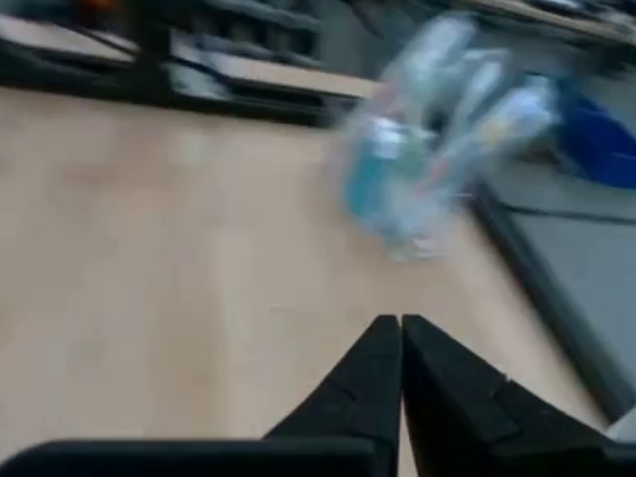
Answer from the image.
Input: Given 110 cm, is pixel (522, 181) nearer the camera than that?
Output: No.
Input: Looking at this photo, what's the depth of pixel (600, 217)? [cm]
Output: The camera is 251.5 cm from pixel (600, 217).
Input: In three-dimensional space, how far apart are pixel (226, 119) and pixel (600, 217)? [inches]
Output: About 96.0 in, straight-line.
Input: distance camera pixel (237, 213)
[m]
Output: I'd estimate 0.493 m.
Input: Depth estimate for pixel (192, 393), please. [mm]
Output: Close to 339 mm.
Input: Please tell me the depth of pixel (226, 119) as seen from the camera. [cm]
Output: 62.4 cm or so.
